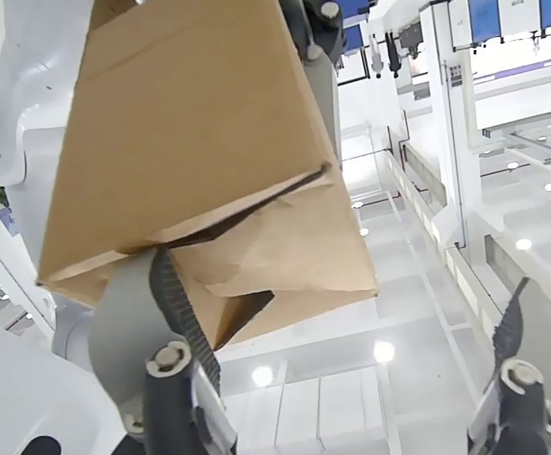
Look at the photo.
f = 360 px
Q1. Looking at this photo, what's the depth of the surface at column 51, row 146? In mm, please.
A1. About 453 millimetres

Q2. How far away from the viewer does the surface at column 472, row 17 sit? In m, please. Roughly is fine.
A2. About 5.23 metres

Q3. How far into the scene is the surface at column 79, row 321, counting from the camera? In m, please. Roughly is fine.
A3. About 0.49 metres

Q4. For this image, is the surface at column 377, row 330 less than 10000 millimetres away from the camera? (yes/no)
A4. Yes

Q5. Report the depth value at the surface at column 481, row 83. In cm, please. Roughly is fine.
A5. About 652 centimetres

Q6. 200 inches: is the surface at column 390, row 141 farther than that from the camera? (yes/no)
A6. Yes

